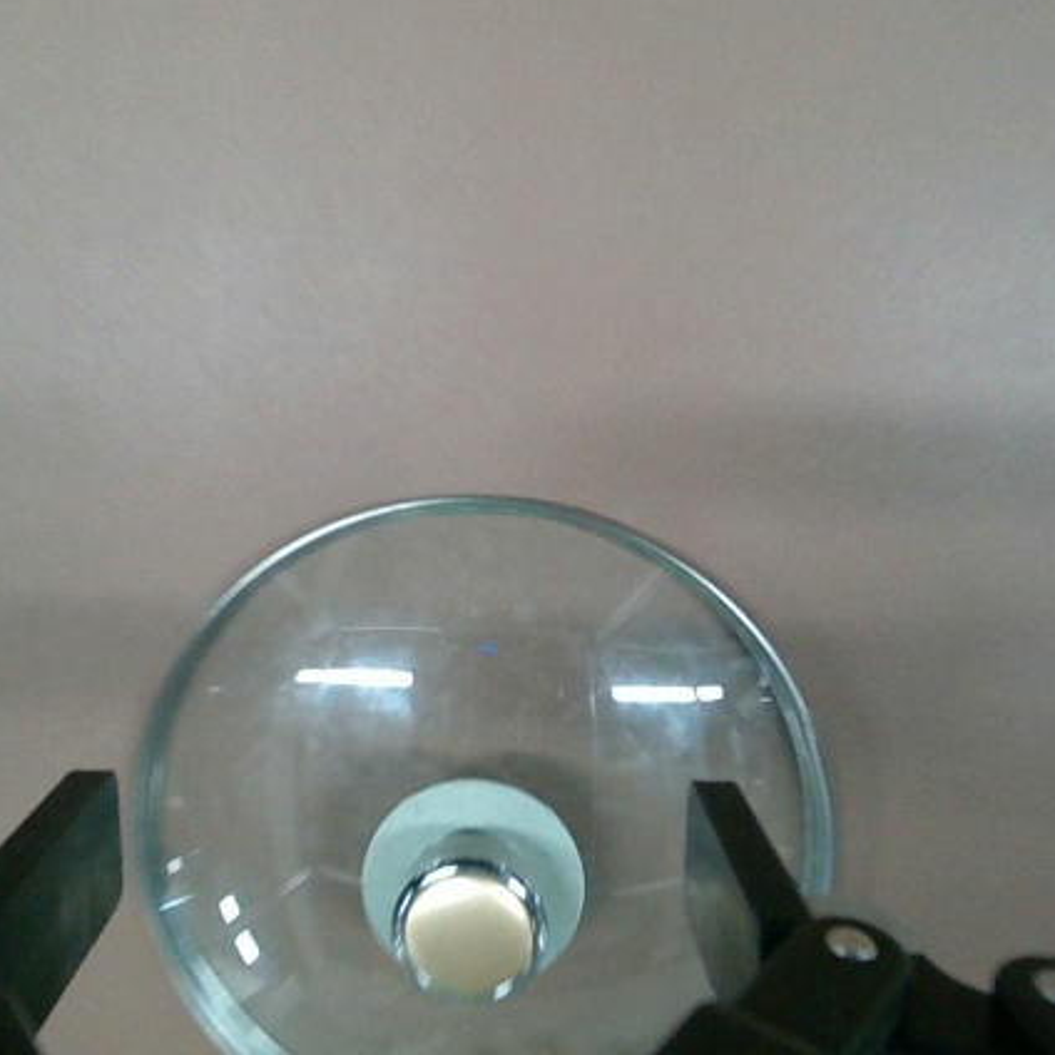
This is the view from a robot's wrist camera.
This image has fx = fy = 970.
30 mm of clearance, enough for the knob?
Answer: Nope.
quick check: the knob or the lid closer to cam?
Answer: The knob.
